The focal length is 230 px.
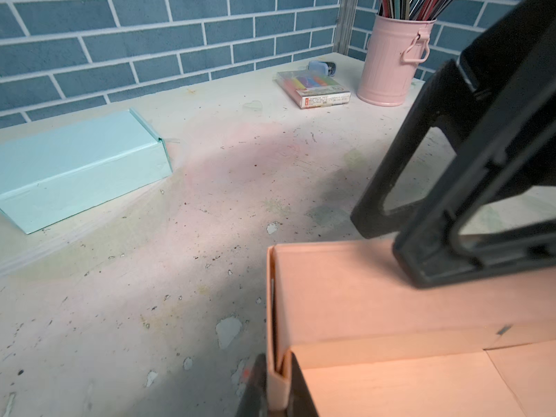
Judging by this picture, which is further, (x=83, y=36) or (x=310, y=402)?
(x=83, y=36)

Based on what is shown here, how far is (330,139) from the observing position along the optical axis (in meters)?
0.369

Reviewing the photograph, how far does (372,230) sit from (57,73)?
55.1 centimetres

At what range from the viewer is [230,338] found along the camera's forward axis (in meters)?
0.165

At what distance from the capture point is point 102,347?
0.158 meters

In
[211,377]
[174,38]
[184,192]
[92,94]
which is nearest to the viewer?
[211,377]

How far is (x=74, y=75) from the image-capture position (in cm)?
41.7

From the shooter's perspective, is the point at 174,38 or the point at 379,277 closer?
the point at 379,277

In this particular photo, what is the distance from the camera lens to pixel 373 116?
1.402 ft

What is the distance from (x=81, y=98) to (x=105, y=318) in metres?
0.440

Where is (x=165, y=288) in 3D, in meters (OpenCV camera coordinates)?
(-0.094, 0.063, 0.190)

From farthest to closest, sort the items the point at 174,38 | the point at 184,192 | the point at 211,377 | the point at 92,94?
the point at 174,38 → the point at 92,94 → the point at 184,192 → the point at 211,377

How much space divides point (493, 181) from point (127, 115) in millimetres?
370

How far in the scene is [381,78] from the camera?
17.28 inches

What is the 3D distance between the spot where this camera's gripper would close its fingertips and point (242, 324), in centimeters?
8.9

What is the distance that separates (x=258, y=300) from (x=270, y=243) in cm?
5.6

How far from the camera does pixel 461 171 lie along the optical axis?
0.064 meters

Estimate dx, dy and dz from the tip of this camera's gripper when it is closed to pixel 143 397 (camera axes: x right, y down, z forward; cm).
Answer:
(-8.3, 5.4, 4.8)

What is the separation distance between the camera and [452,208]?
0.068 metres

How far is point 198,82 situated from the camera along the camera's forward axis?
556 mm

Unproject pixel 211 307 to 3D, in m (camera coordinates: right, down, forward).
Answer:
(-0.053, 0.074, 0.180)

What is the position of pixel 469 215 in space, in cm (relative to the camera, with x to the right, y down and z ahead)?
(5.3, 0.2, 6.6)

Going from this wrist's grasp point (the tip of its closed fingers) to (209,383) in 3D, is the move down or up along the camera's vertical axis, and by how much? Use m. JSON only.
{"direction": "down", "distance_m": 0.049}

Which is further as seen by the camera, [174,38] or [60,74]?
[174,38]

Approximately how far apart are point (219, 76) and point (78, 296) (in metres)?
0.535

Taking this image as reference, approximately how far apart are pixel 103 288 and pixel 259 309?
0.435 feet

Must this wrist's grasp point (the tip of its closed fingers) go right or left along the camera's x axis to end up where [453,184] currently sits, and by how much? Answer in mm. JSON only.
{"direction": "right", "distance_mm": 50}
